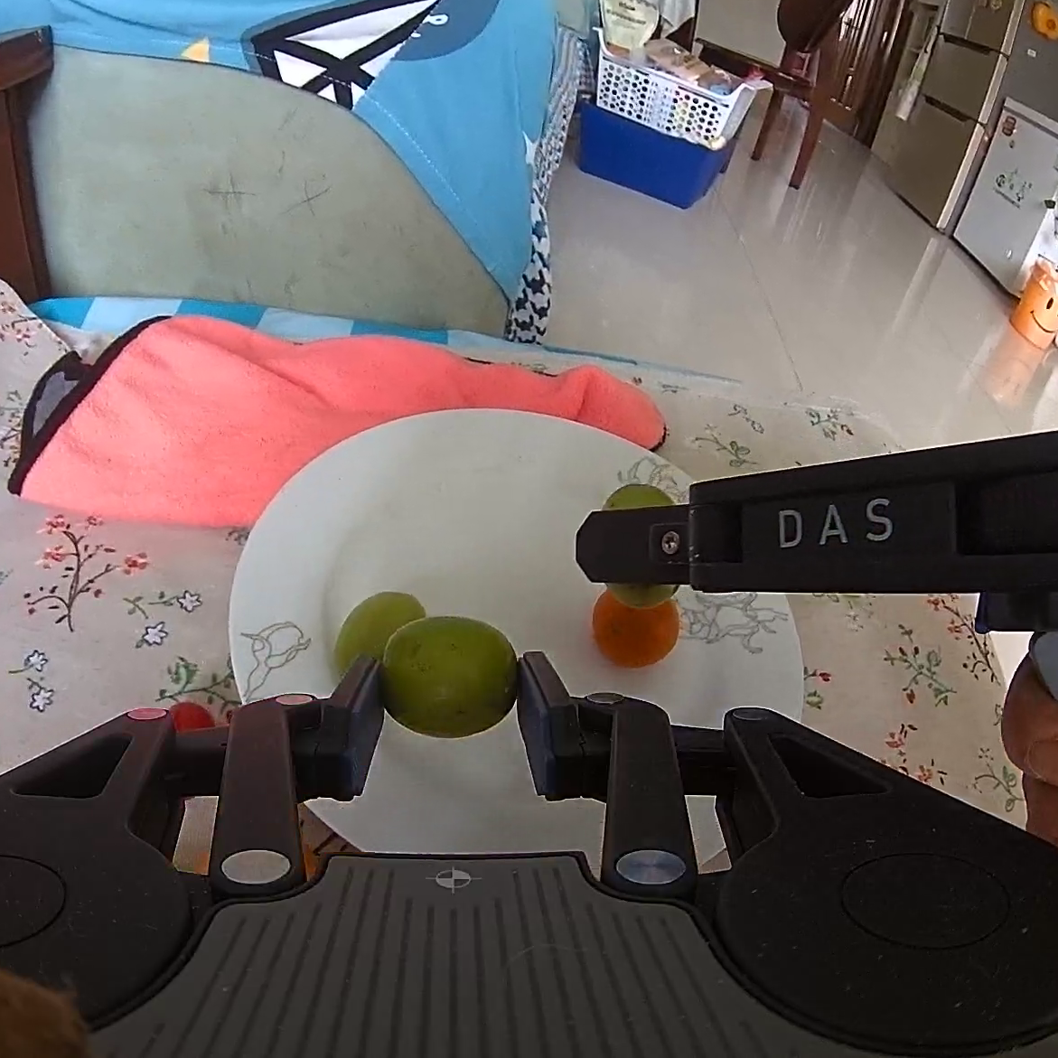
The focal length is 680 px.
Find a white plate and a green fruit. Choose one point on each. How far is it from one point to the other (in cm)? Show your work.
White plate: at (462, 509), depth ≈ 26.6 cm
Green fruit: at (446, 676), depth ≈ 13.8 cm
Offset in the image plane ≈ 3.5 cm
Depth offset = 26.6 - 13.8 = 12.8 cm
Distance = √(offset in the image plane² + depth offset²) = √(3.5² + 12.8²) = 13.3 cm
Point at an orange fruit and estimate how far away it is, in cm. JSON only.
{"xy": [627, 635], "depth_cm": 21.4}
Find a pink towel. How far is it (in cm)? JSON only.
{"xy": [191, 424], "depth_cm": 25.9}
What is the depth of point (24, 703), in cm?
18.7
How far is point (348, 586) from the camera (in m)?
0.230
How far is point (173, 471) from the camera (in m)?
0.247
